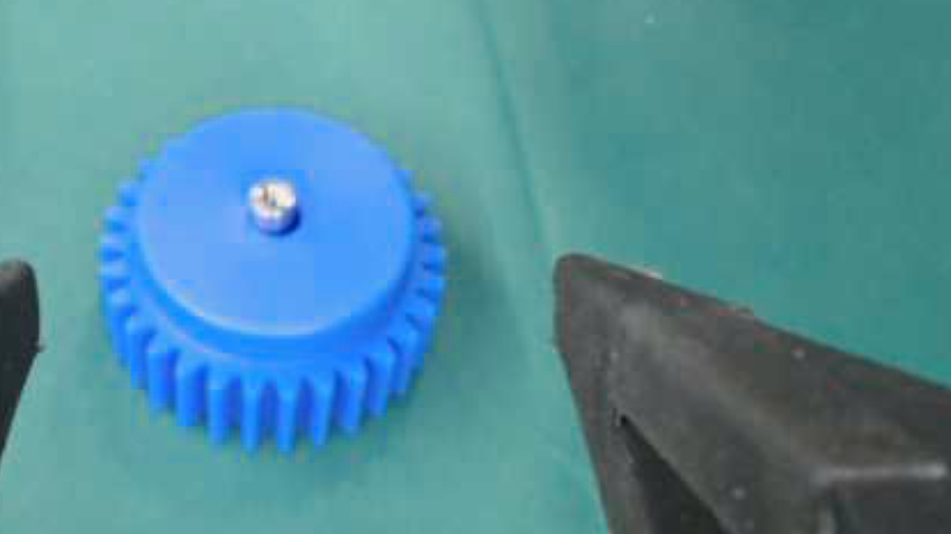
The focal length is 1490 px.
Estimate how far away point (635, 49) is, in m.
0.481
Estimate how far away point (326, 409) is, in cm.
38.1
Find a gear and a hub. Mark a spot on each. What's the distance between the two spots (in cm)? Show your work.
Gear: at (271, 278), depth ≈ 37.8 cm
Hub: at (273, 205), depth ≈ 38.6 cm
Difference across the image ≈ 1.9 cm
Depth difference = 38.6 - 37.8 = 0.8 cm
Straight-line distance = √(difference across the image² + depth difference²) = √(1.9² + 0.8²) = 2.1 cm
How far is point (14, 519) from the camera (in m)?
0.377
